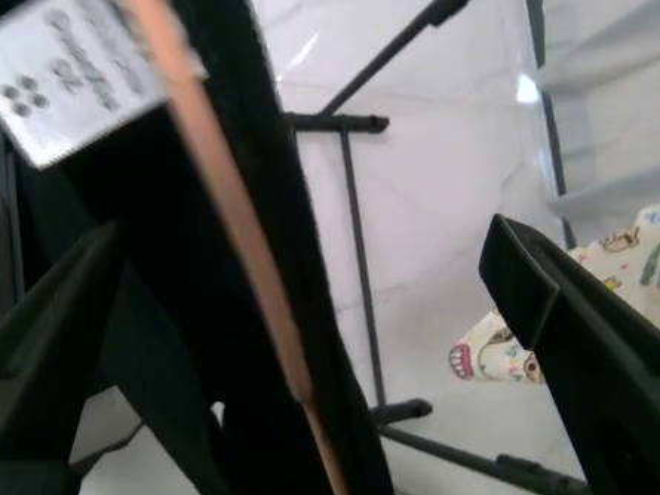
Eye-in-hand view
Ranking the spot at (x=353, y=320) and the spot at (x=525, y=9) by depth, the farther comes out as the spot at (x=525, y=9).
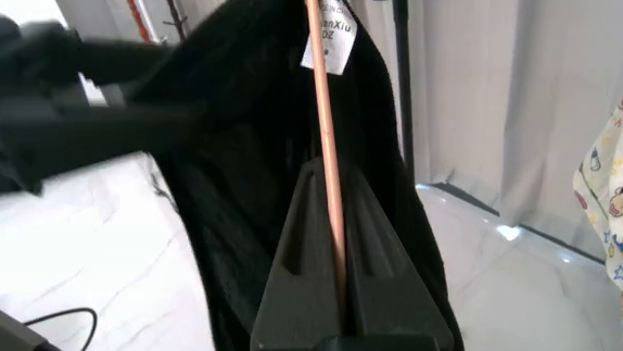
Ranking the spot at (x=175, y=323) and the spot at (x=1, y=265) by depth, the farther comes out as the spot at (x=1, y=265).
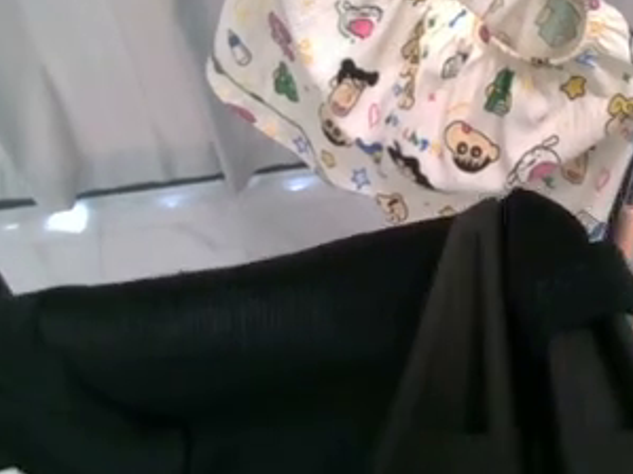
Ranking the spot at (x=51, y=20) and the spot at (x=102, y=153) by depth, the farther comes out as the spot at (x=102, y=153).
